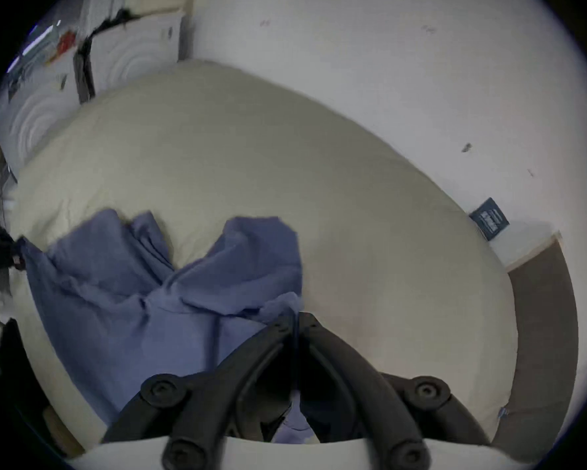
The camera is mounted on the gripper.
- Need depth of the point at (196, 158) from the camera. Use cm. No need to be exact. Format: JSON
- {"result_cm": 31}
- Give me the depth of the point at (308, 121). Use cm. No need to be exact. Format: JSON
- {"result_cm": 49}
- I want to know how far the point at (205, 270) is from the camera. Use cm. No need to be exact. Format: JSON
- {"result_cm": 20}
- Could you check if the point at (320, 137) is closer to the camera than 20 cm? Format: JSON
- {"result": false}
- Estimate the distance from the camera to the point at (374, 256). Use cm. No need to be exact. Format: JSON
- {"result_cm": 29}
- Camera distance of the point at (395, 112), in cm? No need to be exact. Format: JSON
- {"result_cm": 51}
